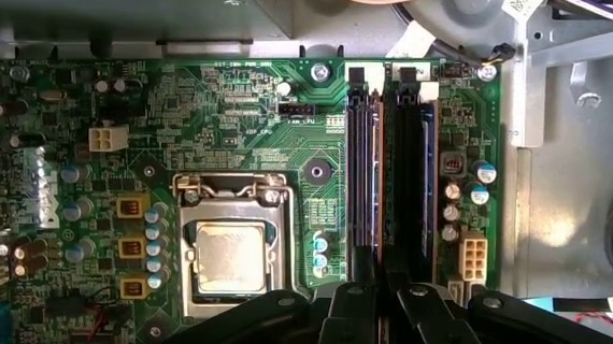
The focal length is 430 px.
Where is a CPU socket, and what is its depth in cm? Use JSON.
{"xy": [234, 215], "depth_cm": 18.6}
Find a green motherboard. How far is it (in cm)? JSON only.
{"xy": [173, 190], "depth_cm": 18.5}
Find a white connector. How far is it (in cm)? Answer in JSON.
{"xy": [103, 138], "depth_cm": 17.7}
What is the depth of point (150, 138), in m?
0.188
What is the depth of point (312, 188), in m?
0.189
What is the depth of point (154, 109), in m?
0.187
